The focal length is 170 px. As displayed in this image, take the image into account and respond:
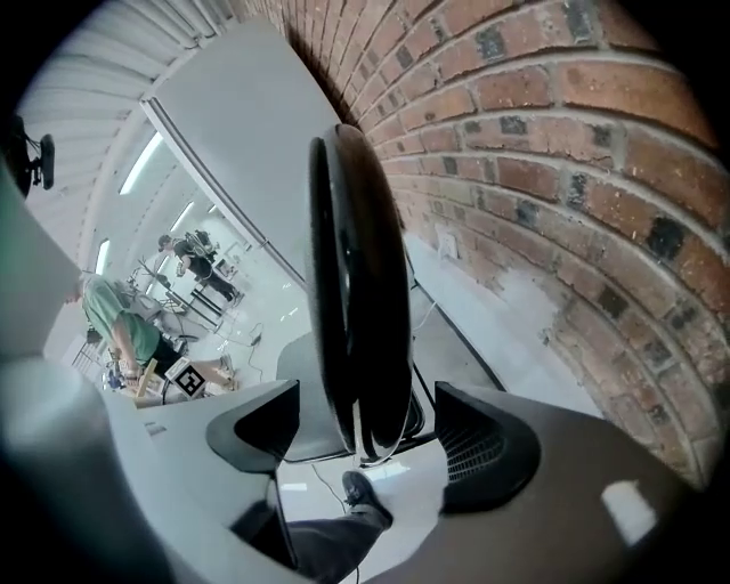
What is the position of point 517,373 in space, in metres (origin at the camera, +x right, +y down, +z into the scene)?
(0.478, 0.240, 0.412)

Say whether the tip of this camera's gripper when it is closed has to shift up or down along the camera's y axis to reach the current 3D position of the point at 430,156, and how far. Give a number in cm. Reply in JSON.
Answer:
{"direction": "up", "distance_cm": 37.8}

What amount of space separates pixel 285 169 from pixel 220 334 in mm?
2739

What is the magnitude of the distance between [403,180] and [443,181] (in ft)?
0.74

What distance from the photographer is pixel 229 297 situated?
9.914 ft

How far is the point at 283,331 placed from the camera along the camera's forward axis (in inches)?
56.84

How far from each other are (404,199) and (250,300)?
2.71 m

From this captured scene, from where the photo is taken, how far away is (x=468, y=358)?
652 millimetres

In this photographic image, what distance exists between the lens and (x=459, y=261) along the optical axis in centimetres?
49.9

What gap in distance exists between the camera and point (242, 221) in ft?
1.81

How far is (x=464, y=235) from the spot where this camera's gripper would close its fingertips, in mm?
446

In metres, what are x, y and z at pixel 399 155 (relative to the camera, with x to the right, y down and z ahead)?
(0.104, -0.429, 0.431)

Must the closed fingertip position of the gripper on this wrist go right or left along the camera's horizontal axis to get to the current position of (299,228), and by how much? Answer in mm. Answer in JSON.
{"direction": "left", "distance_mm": 261}

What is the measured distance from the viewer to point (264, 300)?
2131 mm

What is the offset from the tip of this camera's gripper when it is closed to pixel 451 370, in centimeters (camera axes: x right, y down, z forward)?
(37.1, 25.7, 55.2)

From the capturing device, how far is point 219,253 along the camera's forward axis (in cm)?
315.9

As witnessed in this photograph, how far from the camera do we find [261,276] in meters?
2.94

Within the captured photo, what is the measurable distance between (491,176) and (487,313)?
395 millimetres

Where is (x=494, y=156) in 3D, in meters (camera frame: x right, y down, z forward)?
(0.198, -0.216, 0.183)

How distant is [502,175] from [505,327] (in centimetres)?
38.9

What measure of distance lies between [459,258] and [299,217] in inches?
23.59

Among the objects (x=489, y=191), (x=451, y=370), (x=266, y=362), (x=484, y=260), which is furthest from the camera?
(x=266, y=362)

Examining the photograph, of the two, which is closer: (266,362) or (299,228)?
(299,228)

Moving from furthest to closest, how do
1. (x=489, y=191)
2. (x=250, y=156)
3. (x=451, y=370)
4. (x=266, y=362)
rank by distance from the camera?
(x=266, y=362), (x=451, y=370), (x=250, y=156), (x=489, y=191)

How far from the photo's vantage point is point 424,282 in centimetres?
89.0

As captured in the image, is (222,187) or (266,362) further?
(266,362)
